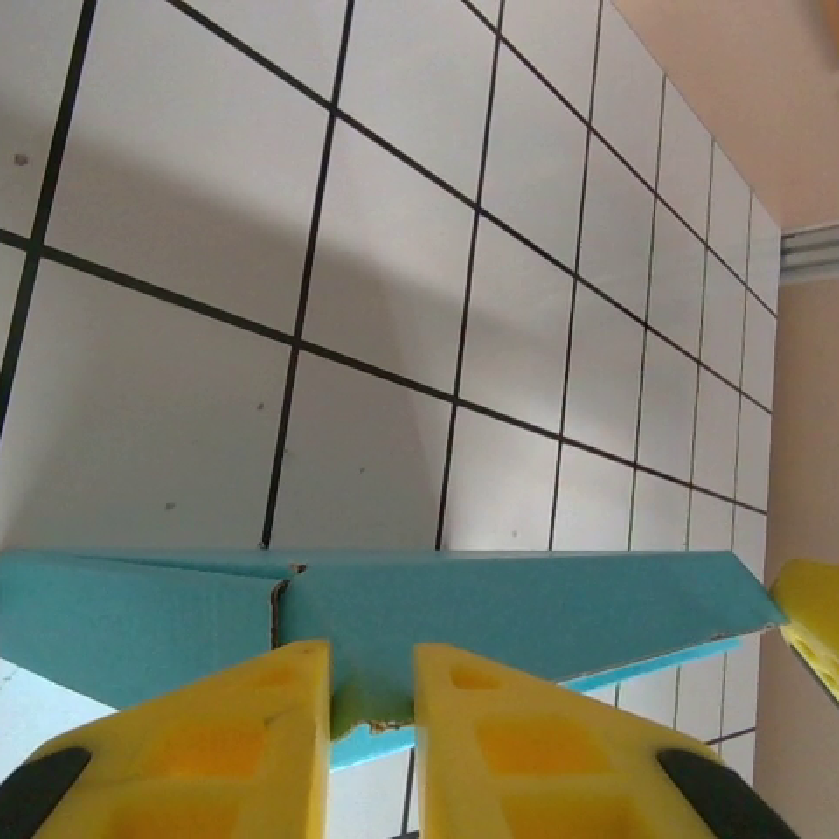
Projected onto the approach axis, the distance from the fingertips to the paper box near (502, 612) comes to 3cm.
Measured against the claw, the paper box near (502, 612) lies right.
